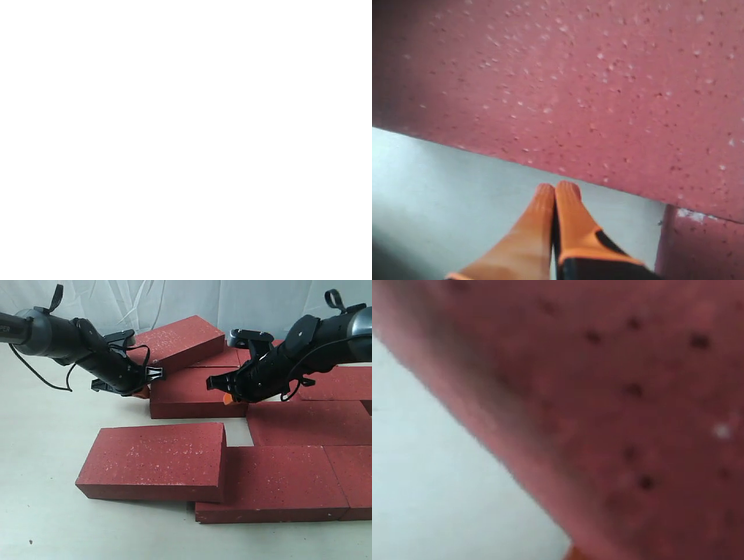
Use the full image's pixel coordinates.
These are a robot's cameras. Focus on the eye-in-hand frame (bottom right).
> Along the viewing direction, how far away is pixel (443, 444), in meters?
0.142 m.
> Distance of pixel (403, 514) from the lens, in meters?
0.139 m.
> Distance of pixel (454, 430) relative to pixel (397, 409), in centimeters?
1.4 cm.
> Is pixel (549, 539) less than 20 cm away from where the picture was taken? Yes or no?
Yes.
